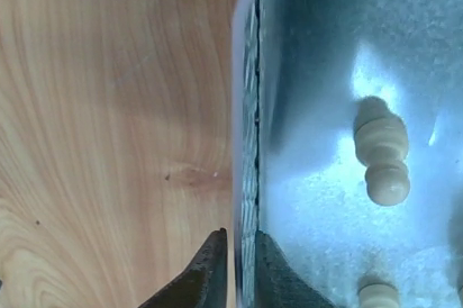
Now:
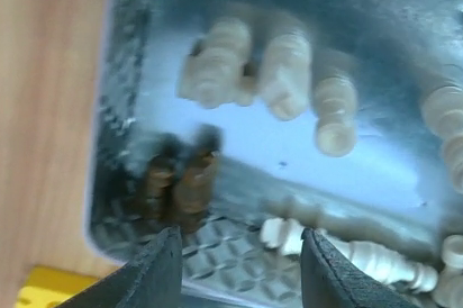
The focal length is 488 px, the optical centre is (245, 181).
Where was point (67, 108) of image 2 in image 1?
[177, 260]
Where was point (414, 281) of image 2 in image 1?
out of view
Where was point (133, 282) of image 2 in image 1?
on the gripper
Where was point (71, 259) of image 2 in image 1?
out of view
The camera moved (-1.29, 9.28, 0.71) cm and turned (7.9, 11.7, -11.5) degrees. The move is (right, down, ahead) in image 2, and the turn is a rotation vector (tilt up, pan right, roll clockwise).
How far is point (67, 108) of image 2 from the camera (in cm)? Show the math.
Match in image 1: (177, 260)
Lens distortion: small
Without the rotation = (177, 260) rotated by (-7.9, -11.7, 11.5) degrees = (44, 310)
Disparity in y = 310 - 108 = 202 px
Pixels from centre = 310 - 181 = 129 px
Depth = (focal length · move down - pixels from centre · move ahead) / disparity = (488 · 9.28 - 129 · 0.71) / 202 = (4528.64 - 91.59) / 202 = 4437.05 / 202 = 22.0 cm
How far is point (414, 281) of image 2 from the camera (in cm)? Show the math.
Match in image 1: out of view, so can't triangulate
Estimated depth ≈ 23.1 cm
